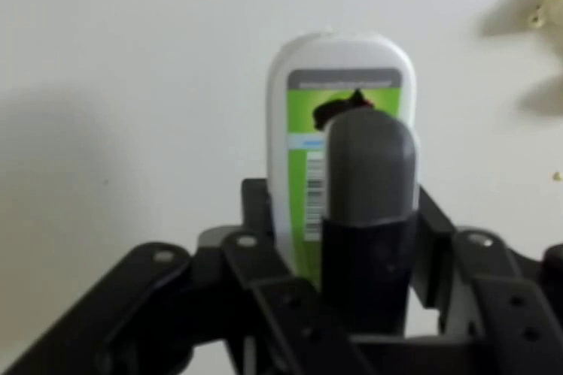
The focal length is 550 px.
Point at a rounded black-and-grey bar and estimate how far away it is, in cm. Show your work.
Position in the image: (369, 176)
Edge pixels: (323, 216), (416, 221)
Apparent size = √((416 − 323)² + (221 − 216)²) = 93 px
True size ≈ 2.1 cm
Depth = focal length × true size ÷ apparent size = 550 × 2.1 ÷ 93 = 12.4 cm
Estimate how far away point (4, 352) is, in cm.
25.1
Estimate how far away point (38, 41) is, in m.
0.22
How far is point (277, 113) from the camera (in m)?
0.14
